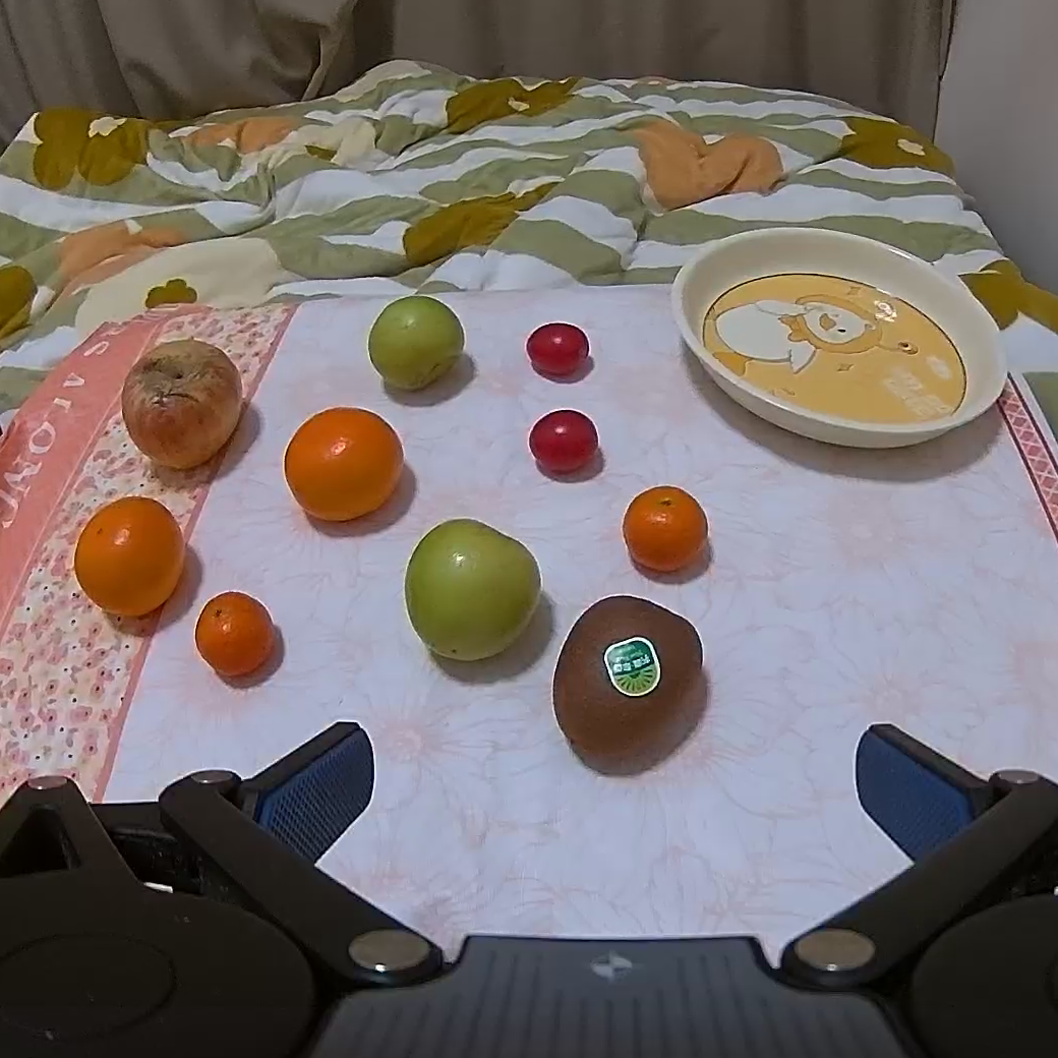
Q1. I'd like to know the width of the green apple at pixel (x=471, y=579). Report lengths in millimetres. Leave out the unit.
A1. 53

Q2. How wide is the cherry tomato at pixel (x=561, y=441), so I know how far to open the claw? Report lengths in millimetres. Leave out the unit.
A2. 33

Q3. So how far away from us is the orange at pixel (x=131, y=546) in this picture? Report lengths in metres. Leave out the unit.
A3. 0.303

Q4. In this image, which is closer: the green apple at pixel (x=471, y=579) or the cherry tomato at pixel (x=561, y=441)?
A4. green apple

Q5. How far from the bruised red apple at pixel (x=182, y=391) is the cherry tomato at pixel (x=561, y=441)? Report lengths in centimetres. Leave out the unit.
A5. 20.4

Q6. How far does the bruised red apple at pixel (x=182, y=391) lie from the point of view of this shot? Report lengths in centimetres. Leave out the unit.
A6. 34.8

